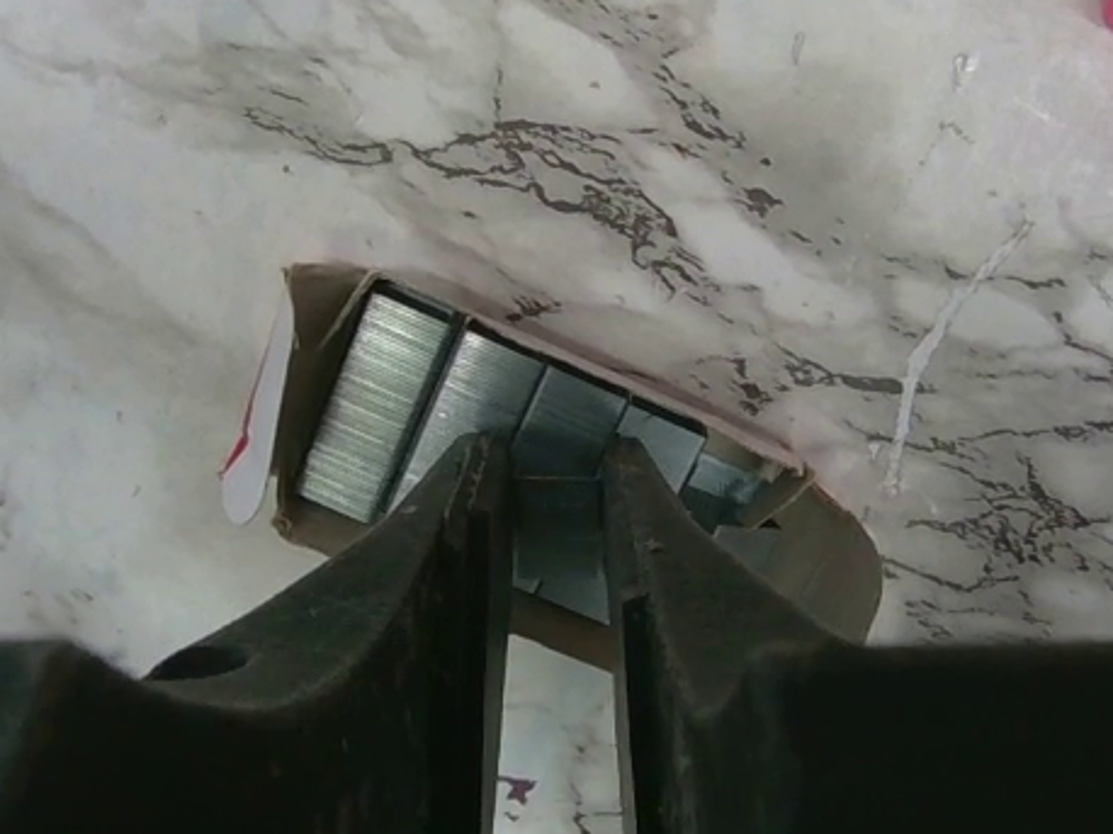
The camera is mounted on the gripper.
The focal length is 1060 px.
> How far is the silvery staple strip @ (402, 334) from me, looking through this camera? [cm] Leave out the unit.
14.9
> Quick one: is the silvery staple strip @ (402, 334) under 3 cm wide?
yes
